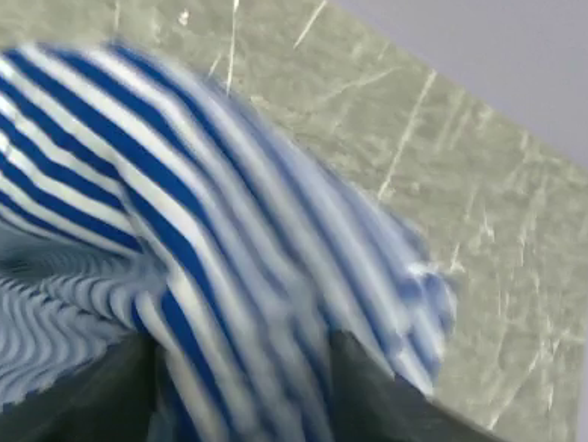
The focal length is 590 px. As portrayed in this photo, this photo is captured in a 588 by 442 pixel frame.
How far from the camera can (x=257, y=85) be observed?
52.0cm

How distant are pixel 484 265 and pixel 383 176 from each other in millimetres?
168

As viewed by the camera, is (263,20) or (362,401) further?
(263,20)

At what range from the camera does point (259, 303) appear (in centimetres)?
13.8

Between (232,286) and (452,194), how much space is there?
54.2 centimetres

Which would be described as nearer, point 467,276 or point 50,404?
point 50,404

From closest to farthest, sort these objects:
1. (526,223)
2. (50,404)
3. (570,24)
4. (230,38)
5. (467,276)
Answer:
(50,404) → (230,38) → (570,24) → (467,276) → (526,223)

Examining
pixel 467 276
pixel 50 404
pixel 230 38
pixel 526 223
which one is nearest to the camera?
pixel 50 404

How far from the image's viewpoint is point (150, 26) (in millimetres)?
470

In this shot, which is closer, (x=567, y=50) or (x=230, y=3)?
(x=230, y=3)

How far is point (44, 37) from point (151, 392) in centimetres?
36.6

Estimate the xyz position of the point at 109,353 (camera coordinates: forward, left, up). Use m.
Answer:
(0.119, 0.038, -0.027)

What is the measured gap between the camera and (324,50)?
1.861 feet

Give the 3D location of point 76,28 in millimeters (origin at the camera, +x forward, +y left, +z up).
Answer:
(436, 159, 141)

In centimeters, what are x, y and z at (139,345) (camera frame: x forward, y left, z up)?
(12.5, 3.3, -2.7)

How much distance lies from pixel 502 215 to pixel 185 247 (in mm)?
610

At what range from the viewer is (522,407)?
0.666 m

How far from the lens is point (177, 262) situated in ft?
0.446

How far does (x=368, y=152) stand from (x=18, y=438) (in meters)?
0.527

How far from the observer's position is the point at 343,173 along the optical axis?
0.561 m

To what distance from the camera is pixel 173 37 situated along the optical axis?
0.480 m

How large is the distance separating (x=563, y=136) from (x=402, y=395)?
0.714 m

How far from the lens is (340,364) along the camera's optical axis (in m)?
0.122
